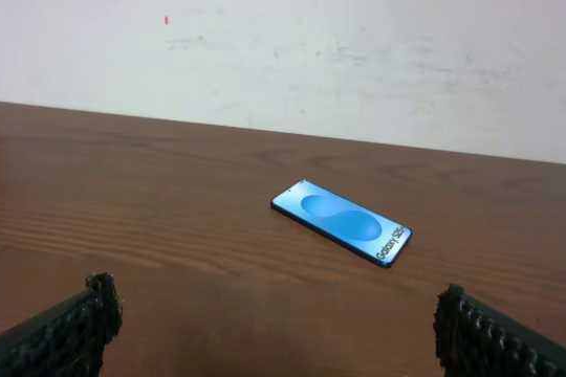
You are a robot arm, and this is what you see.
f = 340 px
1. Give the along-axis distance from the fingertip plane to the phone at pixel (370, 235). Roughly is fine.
24 cm
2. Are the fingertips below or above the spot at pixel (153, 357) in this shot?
Above
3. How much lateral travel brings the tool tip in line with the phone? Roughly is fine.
Right: 10 cm
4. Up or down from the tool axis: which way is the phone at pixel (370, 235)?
Down
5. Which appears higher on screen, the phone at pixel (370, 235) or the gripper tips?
The phone at pixel (370, 235)
